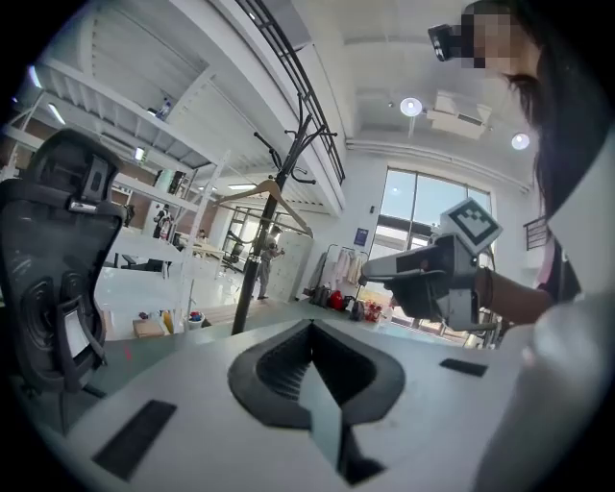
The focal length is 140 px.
What distance is there between the spot at pixel (272, 209) and the spot at pixel (339, 245)?
1) 11.6 ft 2) 18.3 ft
1

How far is it from the spot at pixel (234, 188) over to the spot at pixel (239, 179)?
1) 3.9 ft 2) 2.3 ft 3) 1.3 ft
3

Straight-line distance, the spot at pixel (365, 143) to the spot at pixel (258, 115)?
1) 56.0 ft 2) 6.4 ft 3) 27.1 ft 4) 13.1 ft
4

The spot at pixel (234, 188): less than 7 ft from camera?
1) Yes 2) No
2

Work out how far the spot at pixel (341, 251) is from the camera's viewpoint.
1) 26.0 ft 2) 54.2 ft 3) 12.5 ft
3

Does the spot at pixel (365, 143) lie farther from the camera than the spot at pixel (272, 209)?
1) No 2) Yes
2

Please report the distance between the lens and the spot at pixel (239, 179).
1) 3.2 ft 2) 6.1 ft 3) 11.8 ft
3

Depth to the spot at pixel (258, 115), please.
1) 8.7 ft 2) 2.2 ft 3) 1.1 ft 4) 4.3 ft
4

